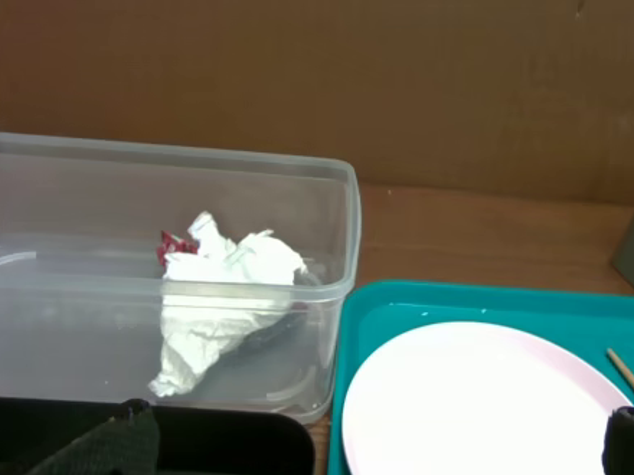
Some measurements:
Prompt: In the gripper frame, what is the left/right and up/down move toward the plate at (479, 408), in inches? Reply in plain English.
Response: To line the gripper up with the plate at (479, 408) in its own frame, it should move 2.5 inches to the right and 5.8 inches down.

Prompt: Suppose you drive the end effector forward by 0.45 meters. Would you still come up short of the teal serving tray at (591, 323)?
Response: no

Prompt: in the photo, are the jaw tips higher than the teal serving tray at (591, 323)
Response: No.

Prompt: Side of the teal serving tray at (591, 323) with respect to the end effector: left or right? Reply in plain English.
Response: With the gripper as reference, the teal serving tray at (591, 323) sits to the right.

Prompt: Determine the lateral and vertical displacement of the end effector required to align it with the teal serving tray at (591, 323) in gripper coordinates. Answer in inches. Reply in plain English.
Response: Aligning the claw with the teal serving tray at (591, 323) in the gripper frame takes 7.1 inches to the right and 6.0 inches down.

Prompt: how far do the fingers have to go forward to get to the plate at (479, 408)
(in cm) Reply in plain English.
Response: The forward offset of the plate at (479, 408) from the gripper's fingertips along the approach axis is 15.9 centimeters.

